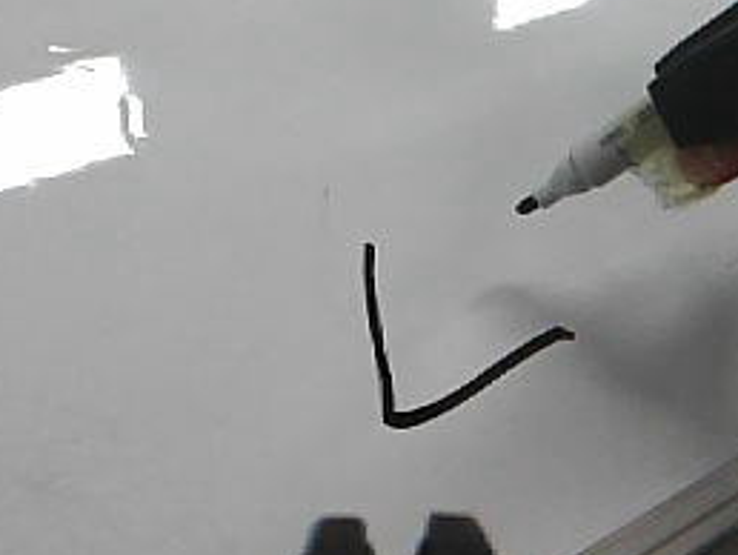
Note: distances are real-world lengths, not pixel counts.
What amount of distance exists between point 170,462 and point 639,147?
15.9 centimetres

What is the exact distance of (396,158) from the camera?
0.458 m

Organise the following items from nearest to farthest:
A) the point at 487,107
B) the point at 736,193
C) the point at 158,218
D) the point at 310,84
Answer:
the point at 158,218 < the point at 310,84 < the point at 487,107 < the point at 736,193

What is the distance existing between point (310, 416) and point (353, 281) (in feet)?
0.158

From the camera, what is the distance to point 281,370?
0.404 metres

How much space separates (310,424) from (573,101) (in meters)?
0.175

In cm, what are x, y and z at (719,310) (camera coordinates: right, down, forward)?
(12.3, 1.1, 49.3)

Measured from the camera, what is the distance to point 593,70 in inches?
20.42

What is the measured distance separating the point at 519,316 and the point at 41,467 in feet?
0.535

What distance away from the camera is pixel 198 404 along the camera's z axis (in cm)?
38.8

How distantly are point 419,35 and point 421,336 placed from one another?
116mm

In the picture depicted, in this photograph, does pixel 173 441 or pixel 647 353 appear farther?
pixel 647 353

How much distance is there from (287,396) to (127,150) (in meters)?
0.086

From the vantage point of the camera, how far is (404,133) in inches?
18.28

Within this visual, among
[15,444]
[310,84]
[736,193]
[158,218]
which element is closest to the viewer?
[15,444]

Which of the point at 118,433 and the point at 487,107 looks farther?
the point at 487,107

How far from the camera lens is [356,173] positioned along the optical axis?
0.447m

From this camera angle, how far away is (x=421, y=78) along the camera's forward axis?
18.84 inches

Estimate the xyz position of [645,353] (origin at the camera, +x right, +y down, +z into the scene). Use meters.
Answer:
(0.092, 0.025, 0.469)

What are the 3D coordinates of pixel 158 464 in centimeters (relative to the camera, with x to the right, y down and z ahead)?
(-5.5, 4.9, 37.5)

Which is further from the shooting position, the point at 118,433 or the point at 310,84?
the point at 310,84

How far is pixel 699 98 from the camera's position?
0.390 meters

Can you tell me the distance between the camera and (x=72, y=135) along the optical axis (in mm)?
408
